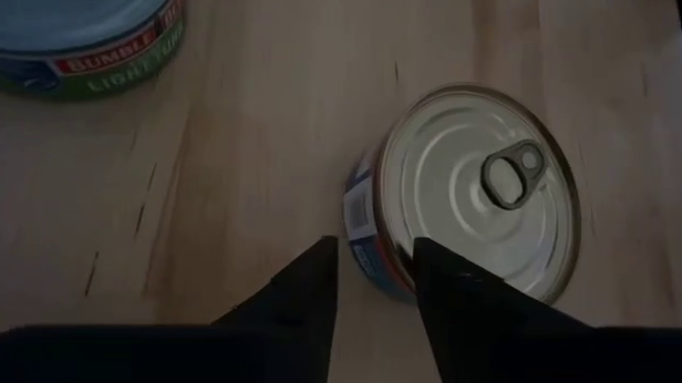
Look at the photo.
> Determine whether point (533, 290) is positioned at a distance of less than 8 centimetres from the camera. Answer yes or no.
No
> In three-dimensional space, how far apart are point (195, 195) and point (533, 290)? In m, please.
0.124
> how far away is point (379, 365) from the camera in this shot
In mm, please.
144
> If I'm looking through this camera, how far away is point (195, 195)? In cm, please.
13.3
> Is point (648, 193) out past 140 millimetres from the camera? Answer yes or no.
Yes
